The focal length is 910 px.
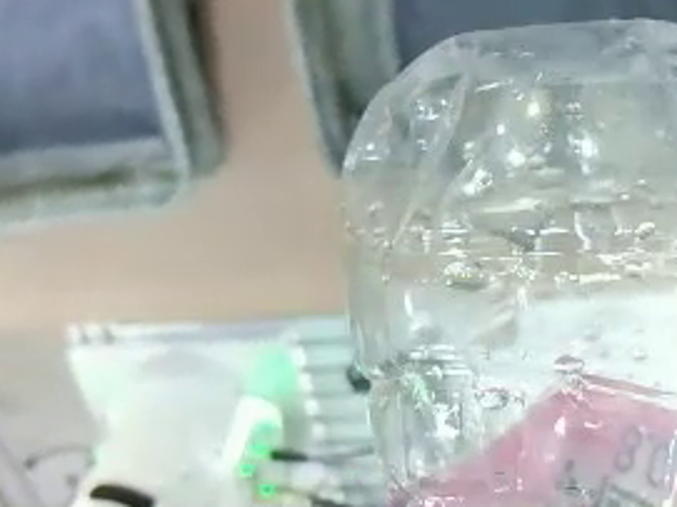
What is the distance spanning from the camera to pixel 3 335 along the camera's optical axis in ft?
6.513

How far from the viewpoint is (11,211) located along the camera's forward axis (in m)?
0.604

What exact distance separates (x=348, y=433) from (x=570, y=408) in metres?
0.816

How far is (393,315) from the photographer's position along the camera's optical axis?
0.094 m

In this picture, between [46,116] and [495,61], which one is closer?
[495,61]

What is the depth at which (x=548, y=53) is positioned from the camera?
0.322 ft

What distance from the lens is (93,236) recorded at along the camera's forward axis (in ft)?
2.196

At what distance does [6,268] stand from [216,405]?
245 mm

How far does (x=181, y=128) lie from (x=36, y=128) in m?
0.153

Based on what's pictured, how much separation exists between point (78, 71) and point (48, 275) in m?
0.176

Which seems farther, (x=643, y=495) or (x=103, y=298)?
(x=103, y=298)

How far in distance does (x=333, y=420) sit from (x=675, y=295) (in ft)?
2.672

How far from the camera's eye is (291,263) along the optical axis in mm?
643

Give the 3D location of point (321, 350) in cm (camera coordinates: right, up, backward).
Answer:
(-1.8, -9.0, -85.0)

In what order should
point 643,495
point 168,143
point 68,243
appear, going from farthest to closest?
point 68,243, point 168,143, point 643,495

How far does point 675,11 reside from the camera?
1.619ft

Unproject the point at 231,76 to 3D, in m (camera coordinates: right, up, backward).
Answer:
(-0.071, 0.113, -0.585)

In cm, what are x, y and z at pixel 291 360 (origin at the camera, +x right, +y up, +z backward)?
(-4.6, -10.0, -85.9)

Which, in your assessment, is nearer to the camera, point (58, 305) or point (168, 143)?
point (168, 143)

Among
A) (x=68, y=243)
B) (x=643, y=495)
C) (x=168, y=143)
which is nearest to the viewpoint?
(x=643, y=495)

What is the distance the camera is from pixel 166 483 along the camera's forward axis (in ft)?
2.487

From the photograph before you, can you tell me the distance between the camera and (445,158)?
0.095m
